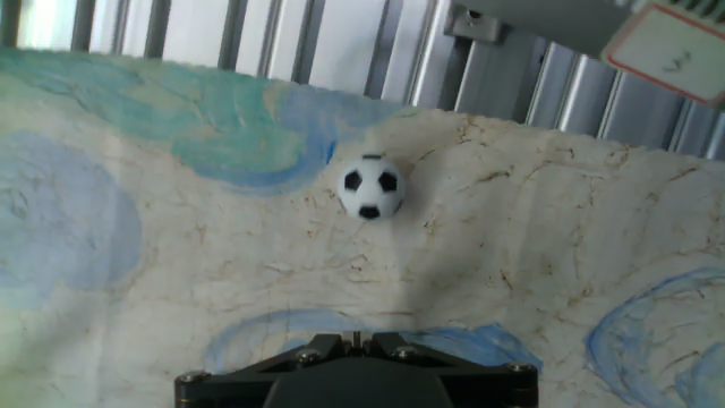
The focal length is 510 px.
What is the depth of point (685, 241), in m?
0.28
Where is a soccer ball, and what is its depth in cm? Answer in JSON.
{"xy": [370, 185], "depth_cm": 25.1}
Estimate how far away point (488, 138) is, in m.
0.27
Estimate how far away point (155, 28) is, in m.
0.27
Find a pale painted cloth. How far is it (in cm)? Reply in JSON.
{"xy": [187, 255], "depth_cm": 28.9}
